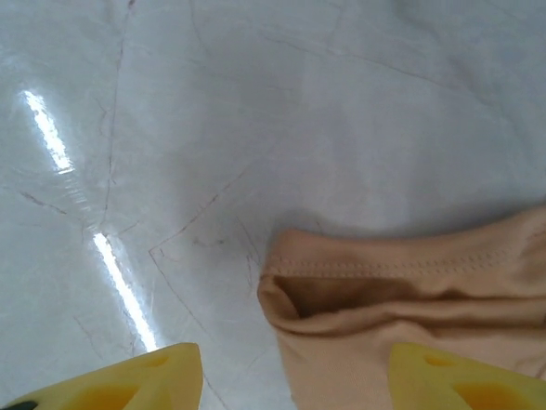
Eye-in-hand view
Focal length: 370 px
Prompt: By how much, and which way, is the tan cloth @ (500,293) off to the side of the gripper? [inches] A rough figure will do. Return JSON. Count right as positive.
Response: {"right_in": 3}

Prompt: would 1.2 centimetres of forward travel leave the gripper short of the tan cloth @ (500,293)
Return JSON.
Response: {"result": true}

